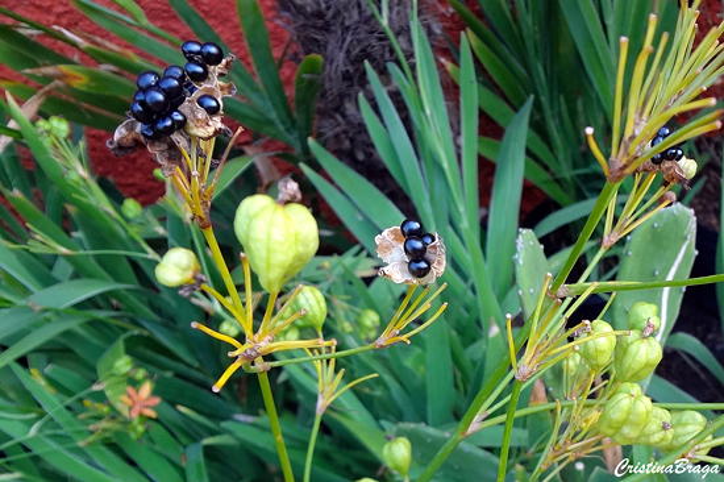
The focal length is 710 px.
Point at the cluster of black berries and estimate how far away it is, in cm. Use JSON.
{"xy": [174, 91], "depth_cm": 21.9}
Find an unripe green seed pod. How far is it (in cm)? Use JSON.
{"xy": [275, 239], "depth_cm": 20.1}
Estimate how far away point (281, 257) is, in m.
0.204
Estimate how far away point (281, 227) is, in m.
0.199
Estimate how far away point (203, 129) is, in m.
0.213
